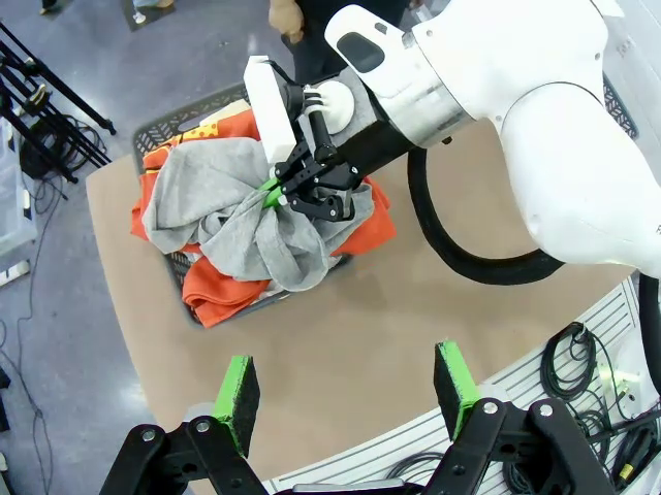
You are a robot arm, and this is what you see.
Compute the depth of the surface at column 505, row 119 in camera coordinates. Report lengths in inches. 9.1 in.
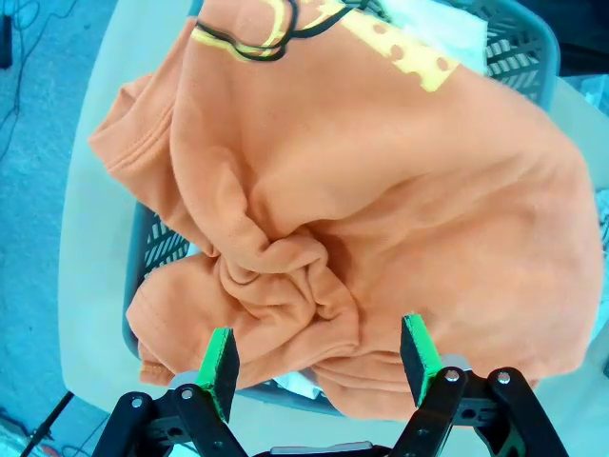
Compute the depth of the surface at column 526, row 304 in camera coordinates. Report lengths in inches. 5.4 in.
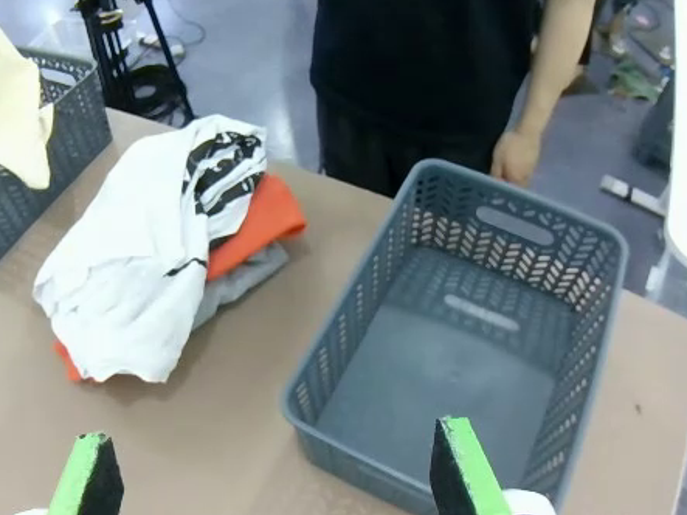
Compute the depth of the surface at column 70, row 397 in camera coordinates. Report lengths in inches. 20.8 in.
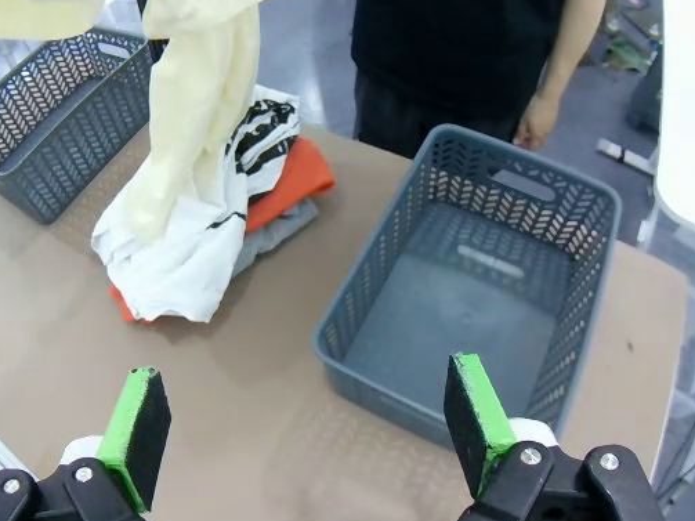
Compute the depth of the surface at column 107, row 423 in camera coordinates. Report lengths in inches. 19.6 in.
